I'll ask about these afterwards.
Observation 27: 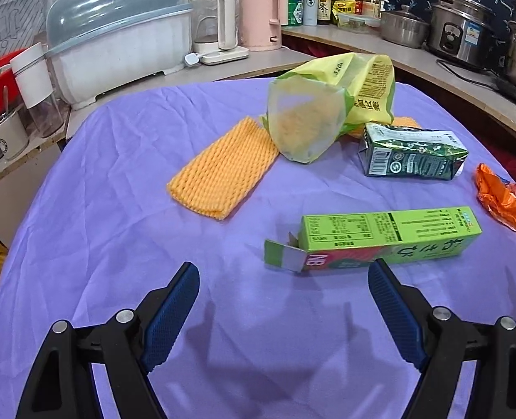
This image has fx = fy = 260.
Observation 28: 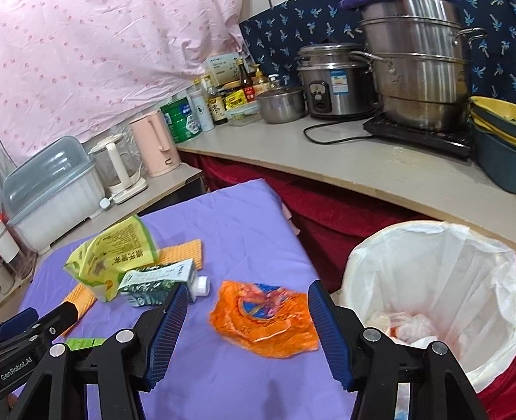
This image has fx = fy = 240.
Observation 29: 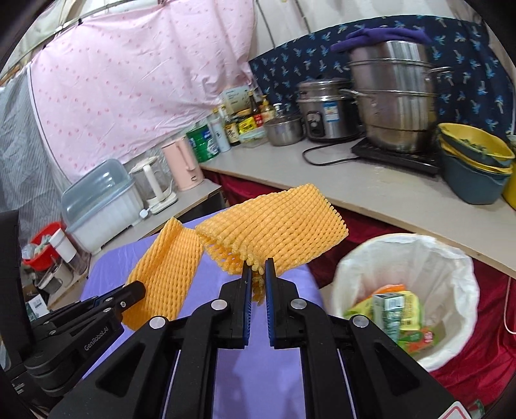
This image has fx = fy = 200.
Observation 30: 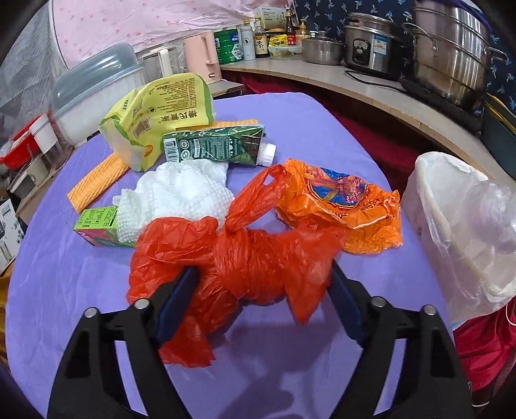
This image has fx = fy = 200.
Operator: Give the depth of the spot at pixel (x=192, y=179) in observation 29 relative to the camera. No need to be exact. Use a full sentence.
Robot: In camera coordinates, the spot at pixel (x=192, y=179) in observation 29 has a depth of 0.90m.
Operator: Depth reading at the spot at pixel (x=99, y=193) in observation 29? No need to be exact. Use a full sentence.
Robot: The camera is separated from the spot at pixel (x=99, y=193) in observation 29 by 0.65m.
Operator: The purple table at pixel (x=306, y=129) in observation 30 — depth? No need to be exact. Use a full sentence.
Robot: The purple table at pixel (x=306, y=129) in observation 30 appears at a camera distance of 0.29m.
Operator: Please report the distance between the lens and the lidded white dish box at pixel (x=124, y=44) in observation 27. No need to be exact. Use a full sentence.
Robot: The lidded white dish box at pixel (x=124, y=44) in observation 27 is at a depth of 0.44m.
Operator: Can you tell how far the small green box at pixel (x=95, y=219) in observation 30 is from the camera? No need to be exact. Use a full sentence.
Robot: The estimated depth of the small green box at pixel (x=95, y=219) in observation 30 from the camera is 0.14m.
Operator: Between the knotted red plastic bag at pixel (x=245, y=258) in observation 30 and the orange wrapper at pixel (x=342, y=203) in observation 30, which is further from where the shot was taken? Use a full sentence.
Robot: Of the pair the orange wrapper at pixel (x=342, y=203) in observation 30 and the knotted red plastic bag at pixel (x=245, y=258) in observation 30, the one farther out is the orange wrapper.
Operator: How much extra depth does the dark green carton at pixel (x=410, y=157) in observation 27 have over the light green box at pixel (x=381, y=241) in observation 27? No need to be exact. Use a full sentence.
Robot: The range offset of the dark green carton at pixel (x=410, y=157) in observation 27 beyond the light green box at pixel (x=381, y=241) in observation 27 is 0.07m.
